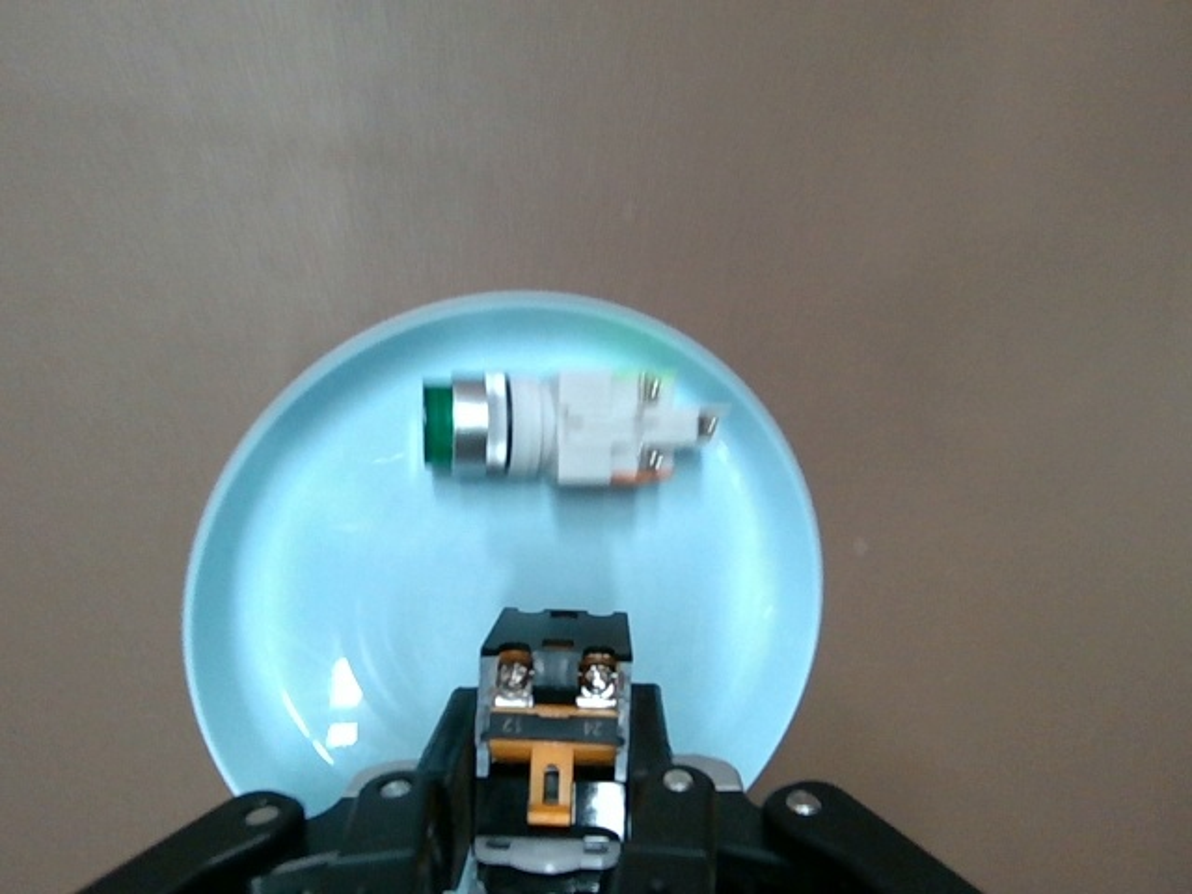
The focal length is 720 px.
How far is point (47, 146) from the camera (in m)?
0.185
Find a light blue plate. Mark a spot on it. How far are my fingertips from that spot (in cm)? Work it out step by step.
Where the fingertips would meet: pixel (556, 727), depth ≈ 16.4 cm
Light blue plate: pixel (354, 576), depth ≈ 21.0 cm
Ahead = object depth − fingertip depth = 21.0 − 16.4 = 4.6 cm
Right of the fingertips ≈ -6.2 cm
Down from the fingertips ≈ -2.7 cm
Total distance = √(ahead² + right² + down²) = √(4.6² + (-6.2)² + (-2.7)²) = 8.2 cm
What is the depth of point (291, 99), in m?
0.198
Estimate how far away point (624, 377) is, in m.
0.193
